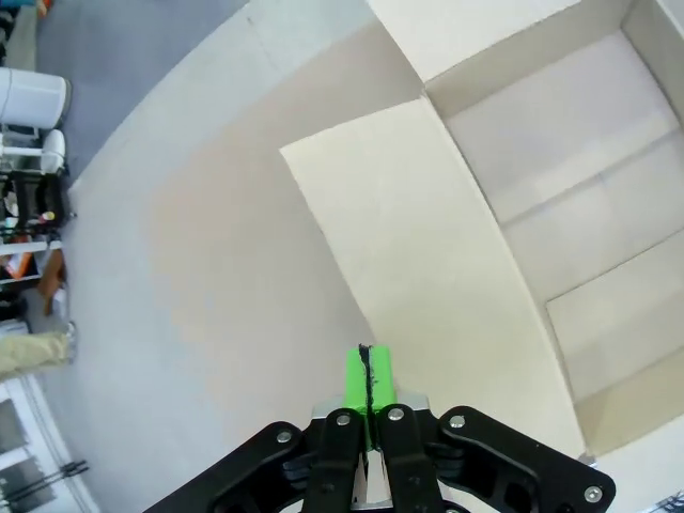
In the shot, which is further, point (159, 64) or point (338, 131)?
point (159, 64)

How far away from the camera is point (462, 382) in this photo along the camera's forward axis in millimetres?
250

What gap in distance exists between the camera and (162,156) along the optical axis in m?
1.70

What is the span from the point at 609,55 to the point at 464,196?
0.26 metres

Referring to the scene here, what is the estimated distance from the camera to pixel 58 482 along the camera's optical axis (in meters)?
2.32

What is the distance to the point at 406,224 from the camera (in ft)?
0.85

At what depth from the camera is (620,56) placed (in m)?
0.29

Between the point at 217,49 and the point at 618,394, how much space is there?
186.0 centimetres

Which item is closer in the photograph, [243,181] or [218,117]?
[243,181]

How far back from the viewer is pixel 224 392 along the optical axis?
21.08 inches

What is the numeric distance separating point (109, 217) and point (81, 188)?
0.38m

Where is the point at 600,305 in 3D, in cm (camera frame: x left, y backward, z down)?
(-27.2, -33.5, 4.7)

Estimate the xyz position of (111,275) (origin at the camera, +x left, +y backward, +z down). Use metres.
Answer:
(1.267, -1.907, 0.086)

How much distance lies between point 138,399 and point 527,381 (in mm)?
2228

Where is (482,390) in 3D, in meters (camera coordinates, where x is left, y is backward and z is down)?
(-0.104, -0.255, 0.094)

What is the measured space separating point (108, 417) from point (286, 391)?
2.37m

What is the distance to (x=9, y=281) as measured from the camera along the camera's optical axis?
2.00m

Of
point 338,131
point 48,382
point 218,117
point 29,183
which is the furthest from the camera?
point 48,382

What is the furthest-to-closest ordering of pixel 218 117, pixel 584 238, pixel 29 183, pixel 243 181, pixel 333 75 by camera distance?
pixel 29 183 > pixel 218 117 > pixel 243 181 > pixel 333 75 > pixel 584 238

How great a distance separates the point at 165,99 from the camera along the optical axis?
167.9 centimetres

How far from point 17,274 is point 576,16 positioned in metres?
3.02

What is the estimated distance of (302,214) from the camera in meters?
0.46

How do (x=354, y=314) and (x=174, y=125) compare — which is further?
(x=174, y=125)
